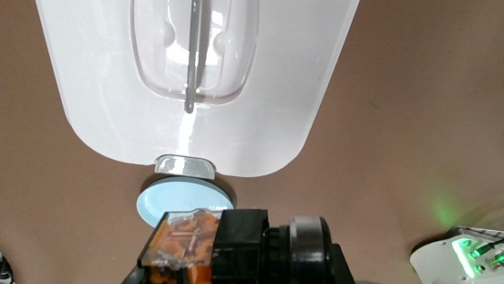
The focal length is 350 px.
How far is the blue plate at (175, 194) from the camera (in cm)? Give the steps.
Actual span: about 16.9 cm
Edges: (136, 207), (220, 188)
Span in pixels = sqrt((220 - 136)^2 + (207 - 188)^2) = 86 px
Depth = focal length * actual span / span in pixels = 350 * 16.9 / 86 = 68.8 cm
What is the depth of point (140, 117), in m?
0.336
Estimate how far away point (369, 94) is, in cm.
50.8
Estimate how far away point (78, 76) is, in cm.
30.4
